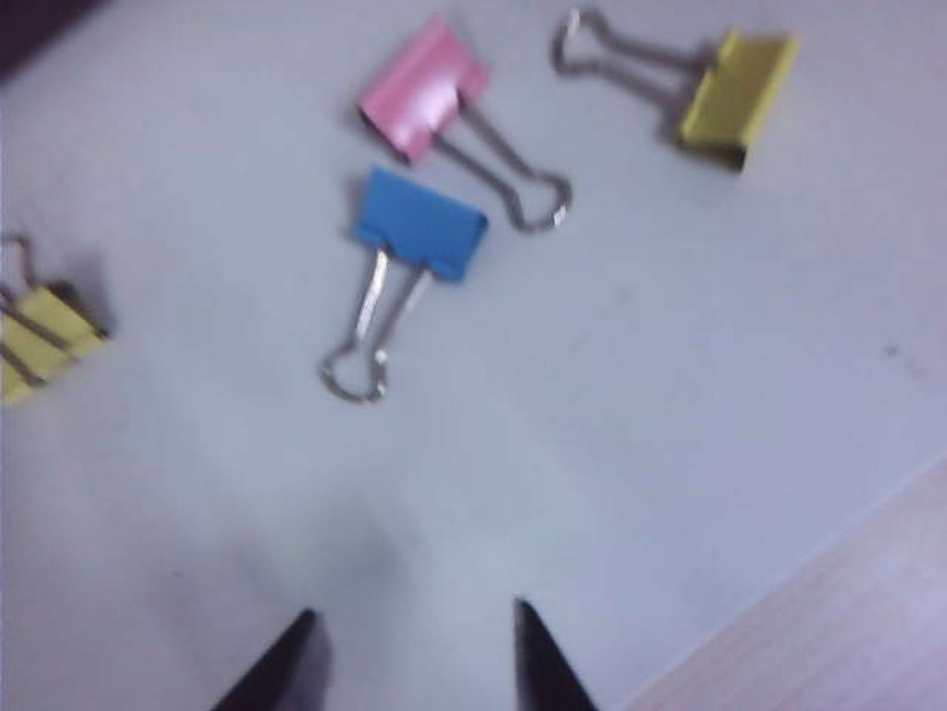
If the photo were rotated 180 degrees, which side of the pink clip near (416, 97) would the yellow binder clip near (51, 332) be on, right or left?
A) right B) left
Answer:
A) right
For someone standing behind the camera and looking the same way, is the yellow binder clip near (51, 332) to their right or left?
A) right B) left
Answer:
B) left
